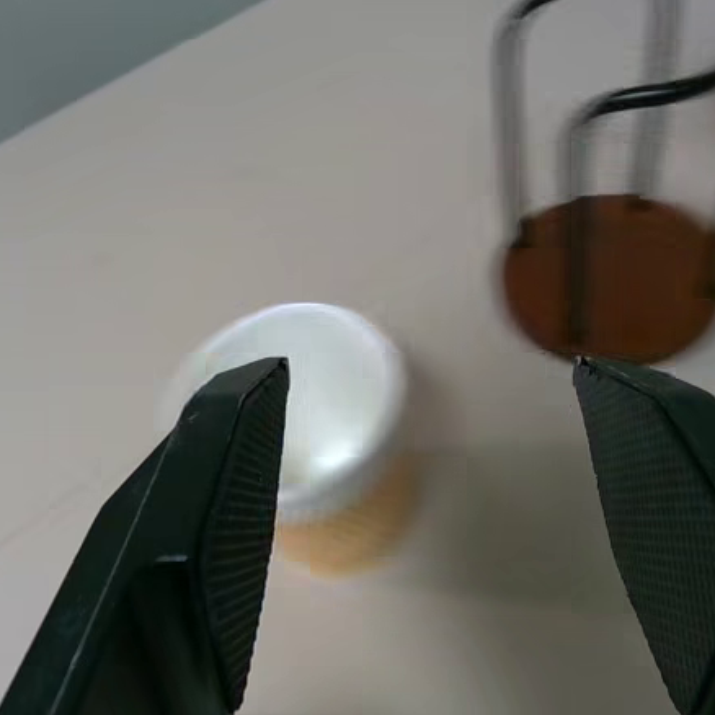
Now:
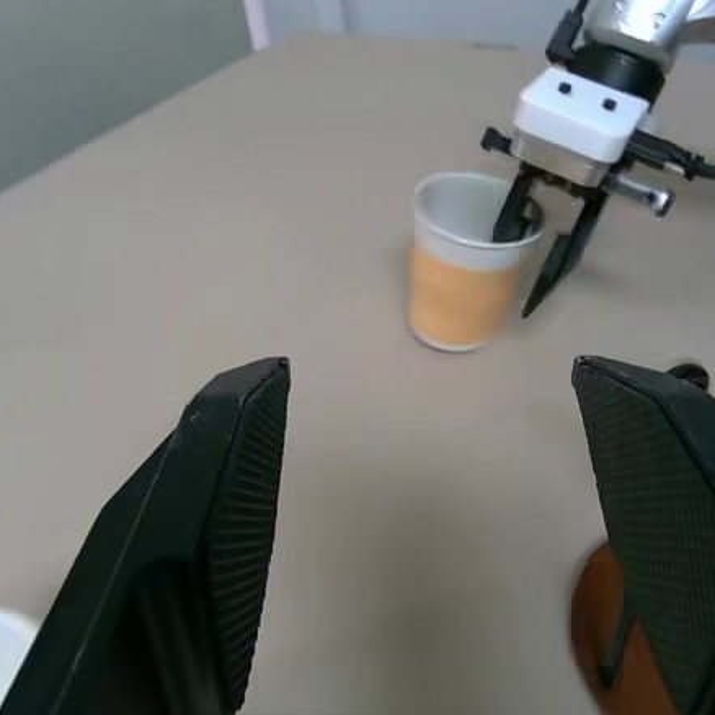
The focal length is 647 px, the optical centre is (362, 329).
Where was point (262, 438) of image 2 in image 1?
on the gripper
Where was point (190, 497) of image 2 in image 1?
on the gripper
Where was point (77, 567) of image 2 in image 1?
on the gripper
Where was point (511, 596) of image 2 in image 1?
out of view
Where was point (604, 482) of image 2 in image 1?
on the gripper
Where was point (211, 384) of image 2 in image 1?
on the gripper
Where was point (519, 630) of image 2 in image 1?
out of view
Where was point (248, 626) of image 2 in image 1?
on the gripper
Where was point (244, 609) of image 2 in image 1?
on the gripper
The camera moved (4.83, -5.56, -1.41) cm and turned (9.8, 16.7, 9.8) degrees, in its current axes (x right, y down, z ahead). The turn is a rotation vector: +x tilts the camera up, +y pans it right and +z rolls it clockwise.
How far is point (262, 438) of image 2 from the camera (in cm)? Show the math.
Match in image 1: it moves with the camera, so can't triangulate
Estimated depth: about 8.2 cm
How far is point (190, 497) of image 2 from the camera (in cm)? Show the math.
Match in image 1: it moves with the camera, so can't triangulate
Estimated depth: about 6.5 cm
